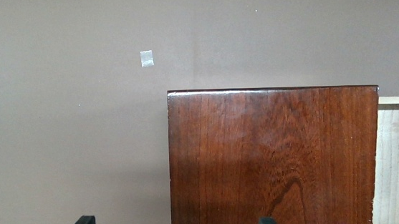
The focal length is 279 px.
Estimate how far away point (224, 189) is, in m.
0.351
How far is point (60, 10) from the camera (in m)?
0.545
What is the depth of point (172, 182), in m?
0.354
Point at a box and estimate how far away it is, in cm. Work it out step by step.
Pixel: (271, 187)
Edges: (170, 196), (374, 191)
Size in the image = √((374 - 170)² + (196 - 191)²) = 204 px
True size ≈ 25.4 cm
Depth = focal length · true size / size in the image = 279 · 25.4 / 204 = 34.7 cm
